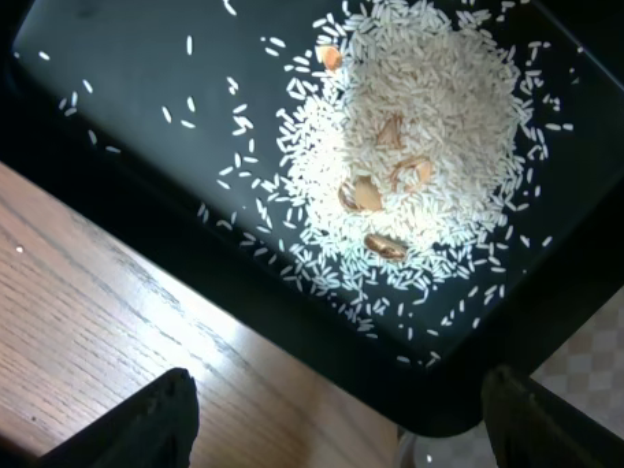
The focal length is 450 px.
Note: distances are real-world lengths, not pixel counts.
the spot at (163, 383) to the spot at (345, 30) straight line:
15.7 cm
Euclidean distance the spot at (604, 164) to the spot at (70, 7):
24.3 cm
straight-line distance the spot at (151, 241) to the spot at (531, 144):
17.2 cm
